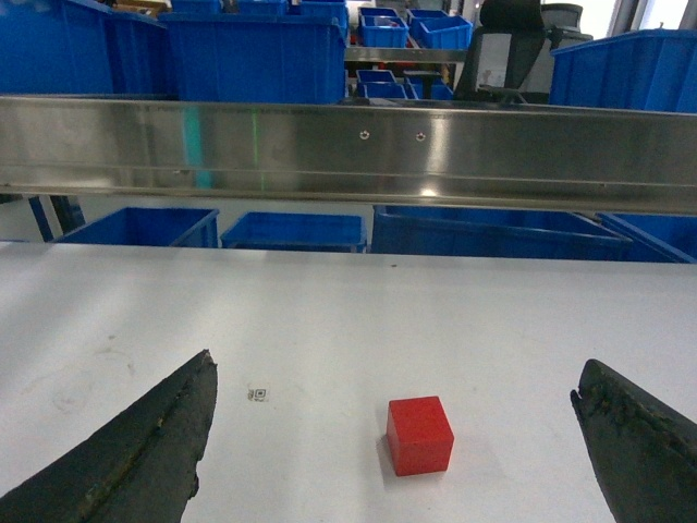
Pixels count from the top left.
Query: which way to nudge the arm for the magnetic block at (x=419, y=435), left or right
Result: Right.
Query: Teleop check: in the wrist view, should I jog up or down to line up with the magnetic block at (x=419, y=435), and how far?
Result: Down 15.7cm.
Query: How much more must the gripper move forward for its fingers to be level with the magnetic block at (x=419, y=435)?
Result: 11.1cm.
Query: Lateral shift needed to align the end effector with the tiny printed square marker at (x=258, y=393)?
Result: Left 9.0cm.
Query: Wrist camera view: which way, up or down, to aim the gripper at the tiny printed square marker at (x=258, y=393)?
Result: Down.
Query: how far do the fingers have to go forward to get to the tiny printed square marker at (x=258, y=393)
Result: 17.4cm.
